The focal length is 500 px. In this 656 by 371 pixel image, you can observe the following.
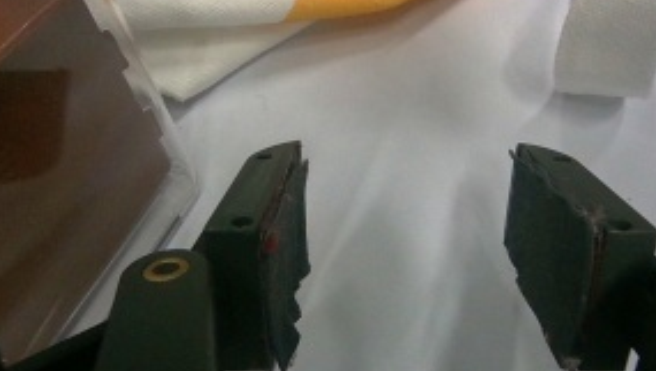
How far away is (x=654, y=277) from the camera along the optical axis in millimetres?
66

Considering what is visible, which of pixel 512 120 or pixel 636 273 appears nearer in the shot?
pixel 636 273

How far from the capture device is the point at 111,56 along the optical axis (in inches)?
3.89

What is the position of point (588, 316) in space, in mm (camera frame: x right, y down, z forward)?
(38, 19, 71)

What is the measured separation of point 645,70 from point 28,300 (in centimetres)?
14.1

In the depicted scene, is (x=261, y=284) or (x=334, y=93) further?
(x=334, y=93)

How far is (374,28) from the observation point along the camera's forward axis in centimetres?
16.9

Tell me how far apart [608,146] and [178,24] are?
0.126 m

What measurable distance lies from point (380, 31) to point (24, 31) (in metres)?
0.113

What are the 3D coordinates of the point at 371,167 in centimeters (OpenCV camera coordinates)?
(1.2, -0.5, 13.9)

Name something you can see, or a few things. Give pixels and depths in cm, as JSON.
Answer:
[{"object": "brown pack", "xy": [1, 157], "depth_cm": 8.6}]

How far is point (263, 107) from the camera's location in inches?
6.05

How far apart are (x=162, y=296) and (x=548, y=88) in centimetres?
13.1

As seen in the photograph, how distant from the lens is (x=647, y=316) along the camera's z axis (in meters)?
0.067

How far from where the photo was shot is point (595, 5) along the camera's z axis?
0.111 meters

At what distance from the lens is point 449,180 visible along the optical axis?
135 millimetres

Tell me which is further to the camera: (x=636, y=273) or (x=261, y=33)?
(x=261, y=33)

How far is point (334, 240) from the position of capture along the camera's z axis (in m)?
0.127
